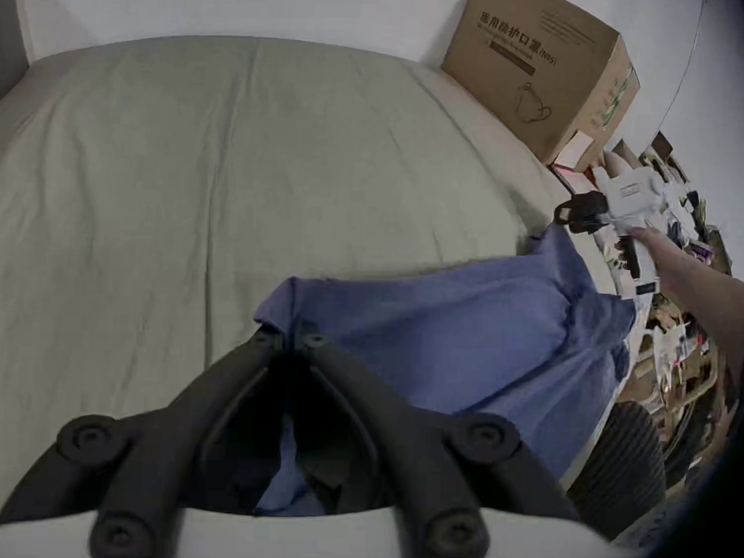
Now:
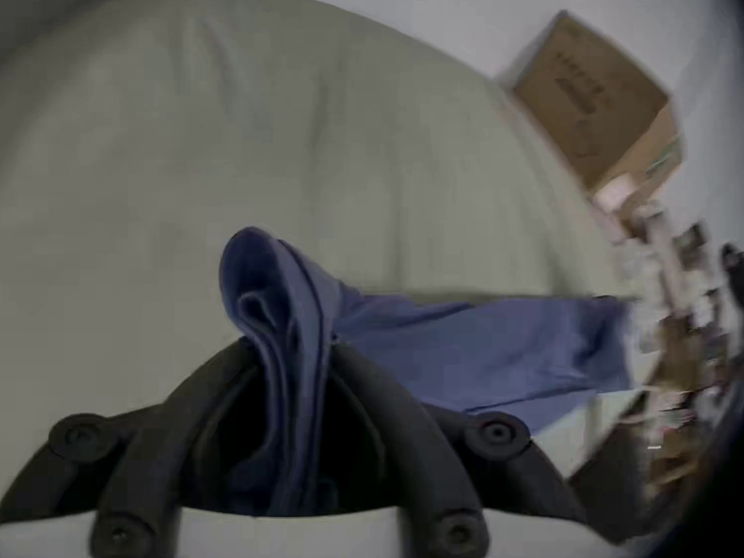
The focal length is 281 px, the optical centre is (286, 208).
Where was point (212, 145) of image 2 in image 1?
[73, 305]
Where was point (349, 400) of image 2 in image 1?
on the gripper
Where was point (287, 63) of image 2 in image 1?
[156, 137]
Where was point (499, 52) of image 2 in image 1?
[418, 30]
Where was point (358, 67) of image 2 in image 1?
[247, 108]
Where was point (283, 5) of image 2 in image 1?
[169, 41]
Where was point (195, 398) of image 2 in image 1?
on the gripper
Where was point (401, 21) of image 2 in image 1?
[303, 23]
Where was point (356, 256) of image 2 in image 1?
hidden
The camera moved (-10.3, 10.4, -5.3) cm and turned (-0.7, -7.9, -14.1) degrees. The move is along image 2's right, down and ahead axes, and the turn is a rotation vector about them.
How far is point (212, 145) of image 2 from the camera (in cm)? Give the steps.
Same point in image 1: (73, 305)
Lens distortion: too large to triangulate
Depth by eye ≈ 27.7 cm
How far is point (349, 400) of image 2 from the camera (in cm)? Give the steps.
Same point in image 1: it moves with the camera, so can't triangulate
Depth by eye ≈ 6.1 cm
